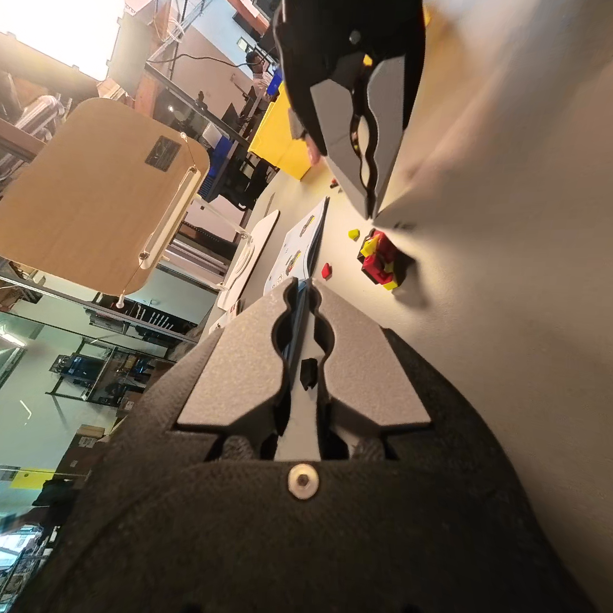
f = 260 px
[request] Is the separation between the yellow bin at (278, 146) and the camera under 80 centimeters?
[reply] Yep.
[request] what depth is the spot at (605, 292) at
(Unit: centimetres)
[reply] 8.9 centimeters.
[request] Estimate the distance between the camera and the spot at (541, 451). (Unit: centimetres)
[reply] 8.6 centimeters.
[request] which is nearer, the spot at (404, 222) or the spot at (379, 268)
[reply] The spot at (379, 268).
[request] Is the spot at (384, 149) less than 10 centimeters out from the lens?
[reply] Nope.
